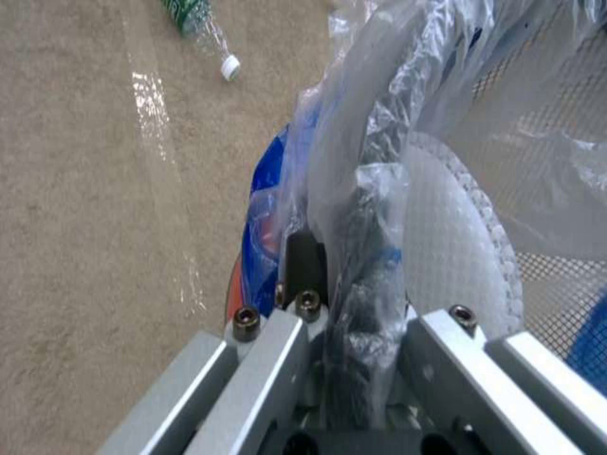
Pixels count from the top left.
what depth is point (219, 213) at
19 in
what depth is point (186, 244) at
17 in
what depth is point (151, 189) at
17 in
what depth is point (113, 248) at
16 in
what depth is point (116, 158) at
17 in
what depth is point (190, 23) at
20 in
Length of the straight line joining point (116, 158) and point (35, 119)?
4 in
